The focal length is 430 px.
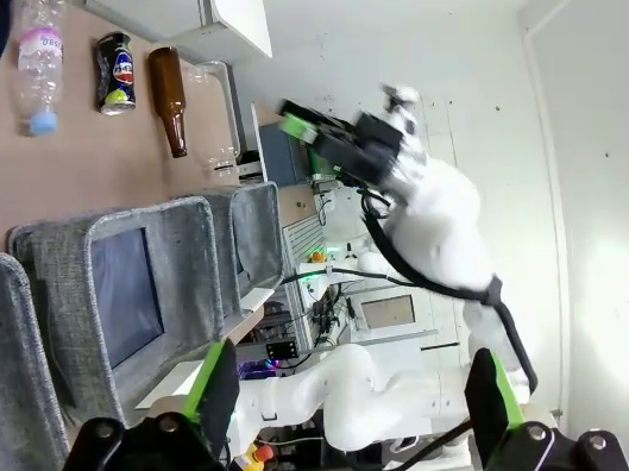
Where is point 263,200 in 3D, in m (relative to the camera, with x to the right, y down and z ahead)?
(-0.113, -0.078, 0.948)

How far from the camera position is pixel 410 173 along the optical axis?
1.966 ft

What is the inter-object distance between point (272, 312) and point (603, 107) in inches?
78.14

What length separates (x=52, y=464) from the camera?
28.0 cm

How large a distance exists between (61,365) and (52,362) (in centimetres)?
1.3

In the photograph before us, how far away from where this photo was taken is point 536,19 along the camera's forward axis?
2.191m

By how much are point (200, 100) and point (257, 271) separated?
402mm

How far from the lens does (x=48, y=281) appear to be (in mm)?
344

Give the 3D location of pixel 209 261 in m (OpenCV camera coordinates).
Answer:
(-0.152, 0.037, 0.615)

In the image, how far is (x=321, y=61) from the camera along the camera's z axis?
2764 mm

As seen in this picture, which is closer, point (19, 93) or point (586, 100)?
point (19, 93)

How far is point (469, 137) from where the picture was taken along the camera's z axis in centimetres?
260.6

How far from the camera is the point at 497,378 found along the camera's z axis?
0.354 feet

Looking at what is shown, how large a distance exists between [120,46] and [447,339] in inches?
98.33

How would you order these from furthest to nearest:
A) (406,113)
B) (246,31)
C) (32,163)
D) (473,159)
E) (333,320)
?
(473,159)
(333,320)
(246,31)
(406,113)
(32,163)

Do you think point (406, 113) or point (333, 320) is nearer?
point (406, 113)

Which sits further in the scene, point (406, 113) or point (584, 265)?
point (584, 265)

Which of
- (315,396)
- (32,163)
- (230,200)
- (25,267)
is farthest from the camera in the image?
(315,396)

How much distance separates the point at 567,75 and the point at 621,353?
62.70 inches

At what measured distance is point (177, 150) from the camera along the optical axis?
0.698 m

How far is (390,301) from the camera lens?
232.2 centimetres

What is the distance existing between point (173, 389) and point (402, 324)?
77.17 inches

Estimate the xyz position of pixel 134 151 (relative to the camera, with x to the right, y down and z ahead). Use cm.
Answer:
(-27.6, -13.0, 61.7)
